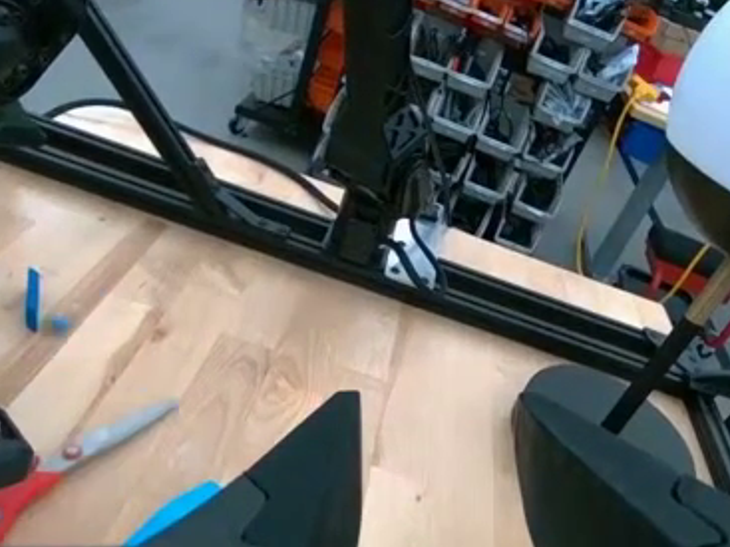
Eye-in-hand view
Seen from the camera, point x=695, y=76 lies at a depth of 388 millimeters.
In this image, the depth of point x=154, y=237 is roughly 592 millimeters.
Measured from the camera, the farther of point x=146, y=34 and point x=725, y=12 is point x=146, y=34.
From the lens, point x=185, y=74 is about 3025 millimeters away.
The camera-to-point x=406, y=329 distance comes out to 593 millimeters.
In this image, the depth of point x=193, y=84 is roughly 2951 millimeters.
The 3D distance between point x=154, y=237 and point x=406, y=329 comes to 246 millimeters.
